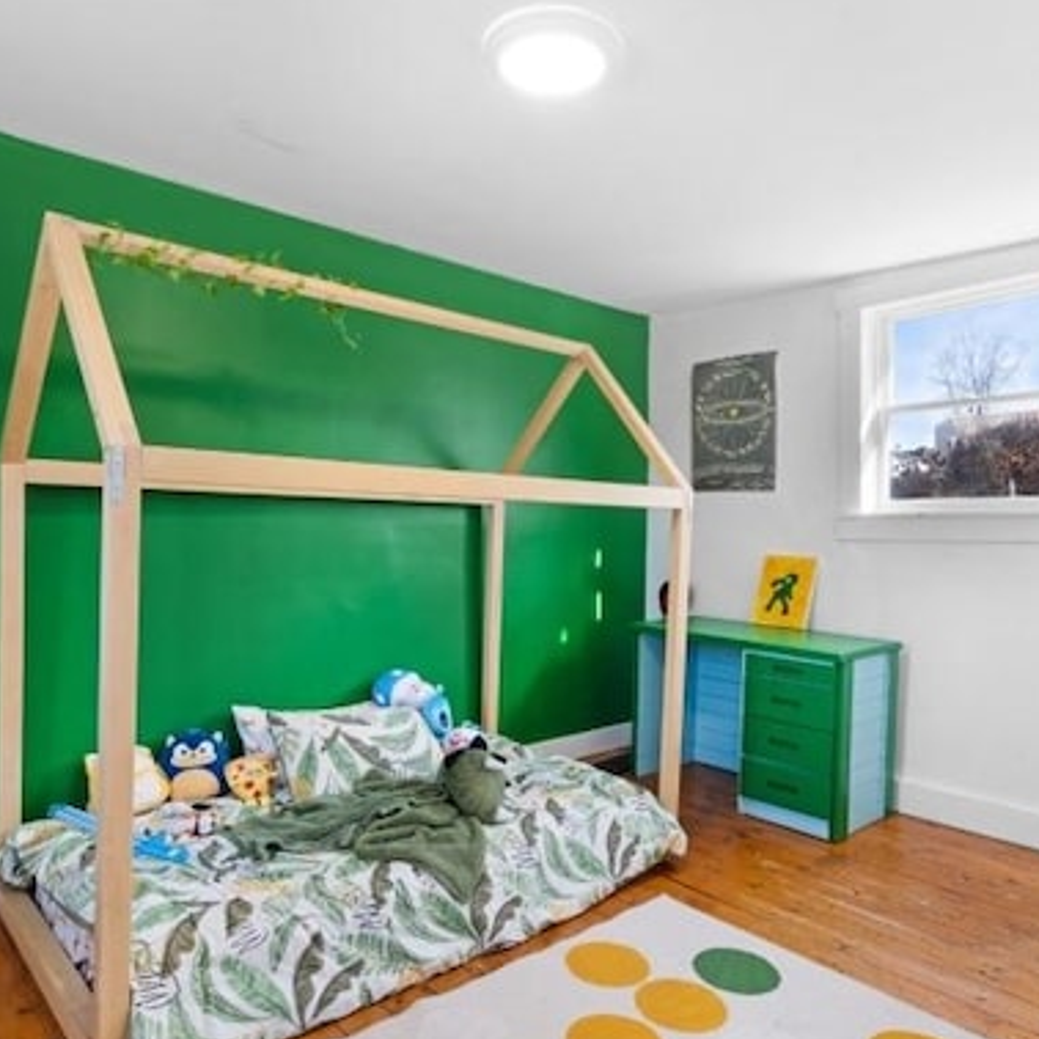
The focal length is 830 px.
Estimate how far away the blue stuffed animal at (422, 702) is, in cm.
333.6
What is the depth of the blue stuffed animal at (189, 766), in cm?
276.4
